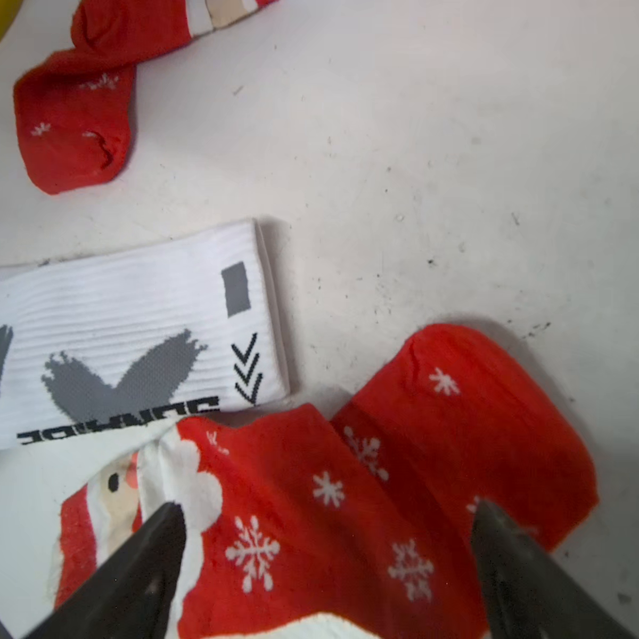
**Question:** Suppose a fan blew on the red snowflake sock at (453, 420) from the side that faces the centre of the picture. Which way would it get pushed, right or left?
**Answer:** right

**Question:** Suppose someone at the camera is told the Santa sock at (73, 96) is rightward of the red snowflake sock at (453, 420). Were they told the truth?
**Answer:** no

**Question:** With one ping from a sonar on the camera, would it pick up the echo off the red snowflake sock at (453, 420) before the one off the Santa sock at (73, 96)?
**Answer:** yes

